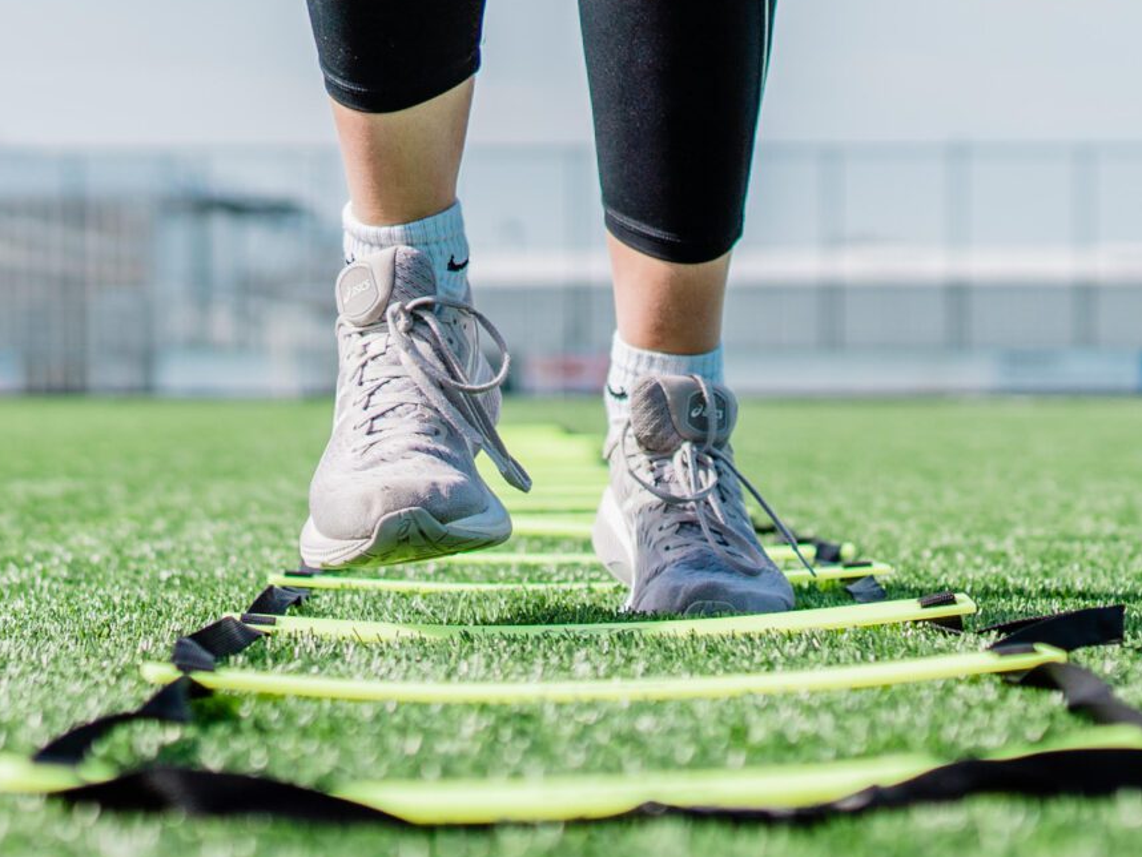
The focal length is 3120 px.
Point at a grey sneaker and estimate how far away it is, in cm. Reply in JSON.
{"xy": [409, 421], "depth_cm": 165.0}
